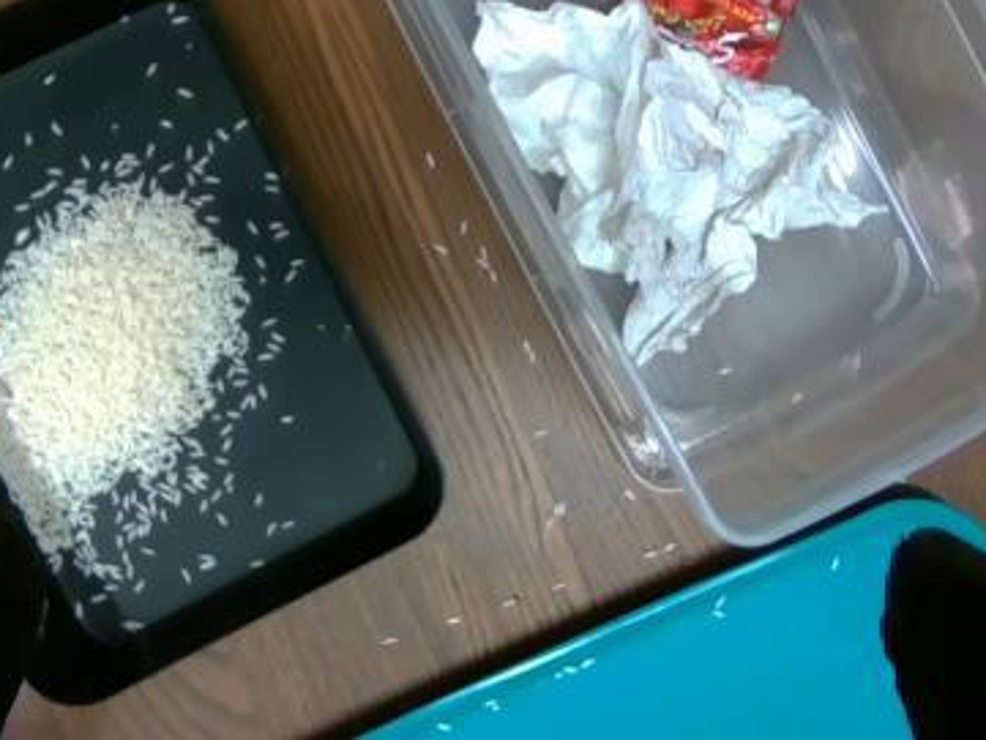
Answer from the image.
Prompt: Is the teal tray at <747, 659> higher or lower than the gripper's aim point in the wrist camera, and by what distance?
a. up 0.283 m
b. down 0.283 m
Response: b

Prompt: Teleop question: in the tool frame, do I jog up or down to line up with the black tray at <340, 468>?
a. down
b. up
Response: a

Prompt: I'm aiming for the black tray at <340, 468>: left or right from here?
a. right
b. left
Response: b

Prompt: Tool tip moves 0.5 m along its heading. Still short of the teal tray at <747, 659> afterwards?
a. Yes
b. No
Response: b

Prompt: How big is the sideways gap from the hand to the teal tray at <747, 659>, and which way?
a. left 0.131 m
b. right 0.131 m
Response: b

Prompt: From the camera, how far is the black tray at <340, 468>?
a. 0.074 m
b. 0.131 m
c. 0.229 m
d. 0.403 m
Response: d

